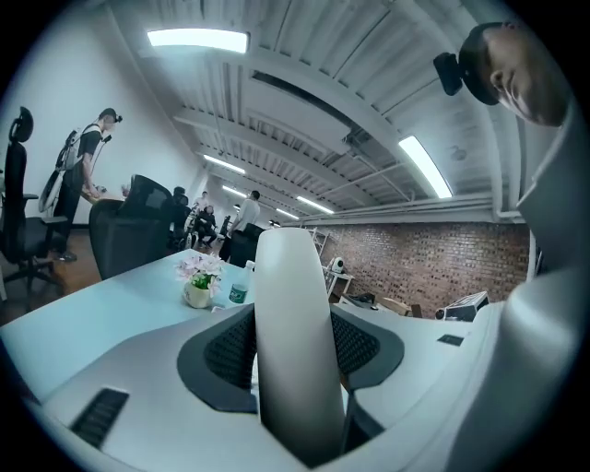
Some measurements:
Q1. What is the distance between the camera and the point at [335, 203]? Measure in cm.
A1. 491.2cm

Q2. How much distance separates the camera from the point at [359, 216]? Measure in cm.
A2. 398.3cm

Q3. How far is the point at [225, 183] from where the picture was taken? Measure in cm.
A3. 491.1cm

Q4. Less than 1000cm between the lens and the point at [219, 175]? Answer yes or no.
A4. yes

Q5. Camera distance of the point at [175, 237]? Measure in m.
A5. 2.155m

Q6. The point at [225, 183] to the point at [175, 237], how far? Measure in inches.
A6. 135.2in

